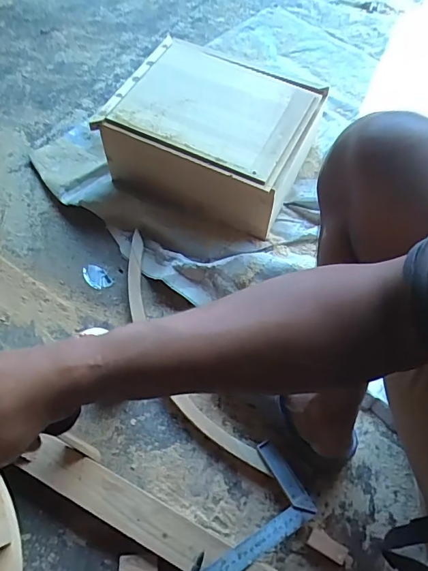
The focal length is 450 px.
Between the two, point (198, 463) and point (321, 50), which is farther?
point (321, 50)

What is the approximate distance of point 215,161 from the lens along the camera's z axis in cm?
77.9

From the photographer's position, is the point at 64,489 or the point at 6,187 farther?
the point at 6,187

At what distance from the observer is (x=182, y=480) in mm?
681

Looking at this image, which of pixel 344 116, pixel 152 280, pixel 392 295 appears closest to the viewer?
pixel 392 295

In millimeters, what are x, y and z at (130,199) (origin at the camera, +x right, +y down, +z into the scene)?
(-161, -165, 866)

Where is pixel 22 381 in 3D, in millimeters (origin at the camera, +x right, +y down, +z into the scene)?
(-106, 54, 249)

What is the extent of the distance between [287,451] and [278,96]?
0.641 meters

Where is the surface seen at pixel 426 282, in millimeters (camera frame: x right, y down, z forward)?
(130, -2, 275)

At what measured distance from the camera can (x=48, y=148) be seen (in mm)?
980

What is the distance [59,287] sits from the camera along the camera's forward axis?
2.707ft

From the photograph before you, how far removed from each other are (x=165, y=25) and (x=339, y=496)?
1.250 m

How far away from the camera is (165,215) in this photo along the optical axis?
88.4cm

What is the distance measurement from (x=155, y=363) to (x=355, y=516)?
548 millimetres

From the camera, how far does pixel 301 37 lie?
3.905ft

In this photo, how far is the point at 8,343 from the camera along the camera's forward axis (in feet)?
2.546

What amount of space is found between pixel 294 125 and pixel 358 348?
0.605 m

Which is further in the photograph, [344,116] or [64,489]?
[344,116]

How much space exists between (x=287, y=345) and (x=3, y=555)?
1.453ft

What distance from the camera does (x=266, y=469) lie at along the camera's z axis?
67.5 centimetres

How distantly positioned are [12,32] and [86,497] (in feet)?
3.823

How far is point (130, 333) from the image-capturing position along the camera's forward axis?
0.271m

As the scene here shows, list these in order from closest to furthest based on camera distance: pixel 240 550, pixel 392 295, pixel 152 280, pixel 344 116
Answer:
pixel 392 295 < pixel 240 550 < pixel 152 280 < pixel 344 116
